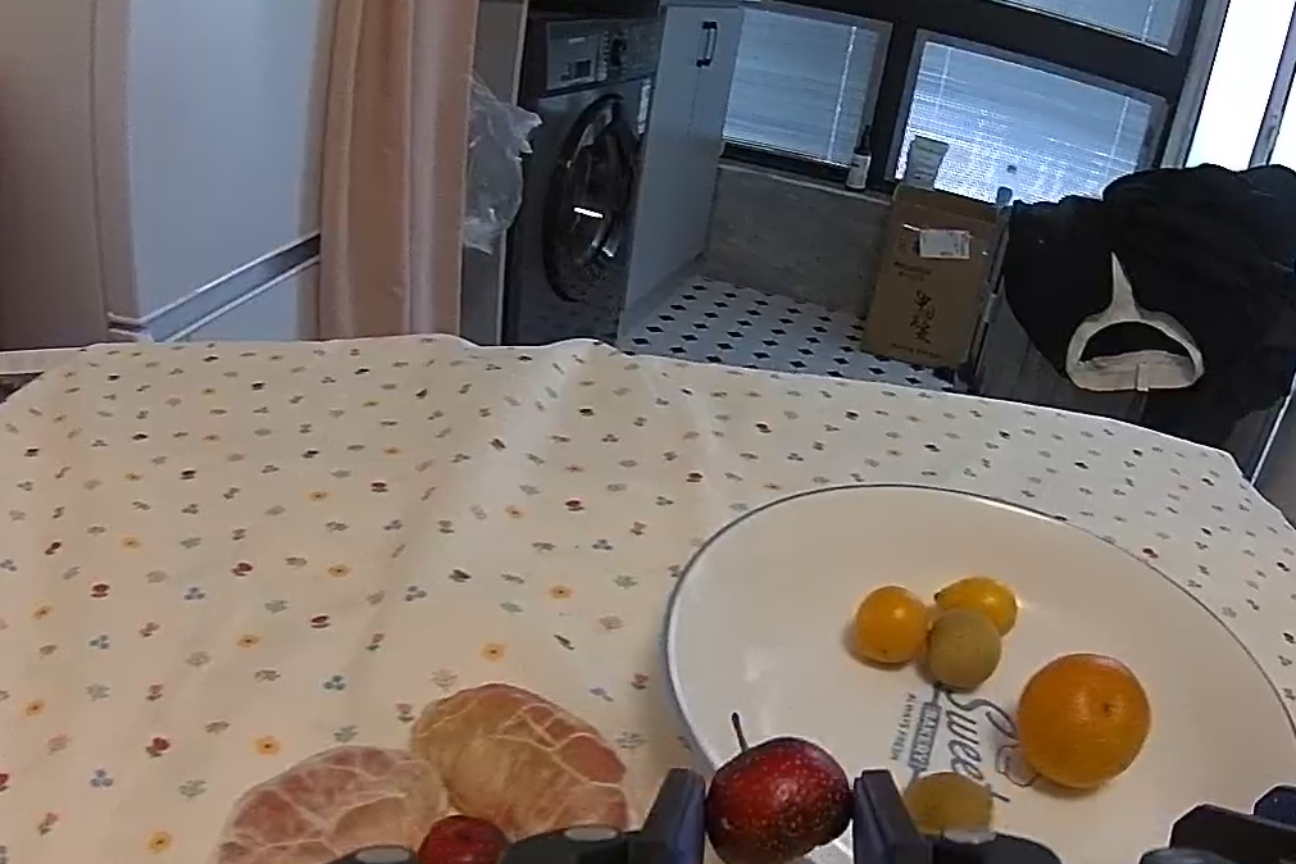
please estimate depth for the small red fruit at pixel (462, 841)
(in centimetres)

Approximately 22 cm

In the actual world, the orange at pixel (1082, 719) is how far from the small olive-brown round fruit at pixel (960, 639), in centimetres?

Approximately 5 cm

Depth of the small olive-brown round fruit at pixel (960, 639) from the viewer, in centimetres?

Approximately 32 cm

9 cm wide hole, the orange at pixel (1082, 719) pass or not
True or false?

True

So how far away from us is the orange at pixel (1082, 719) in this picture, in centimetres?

Approximately 28 cm

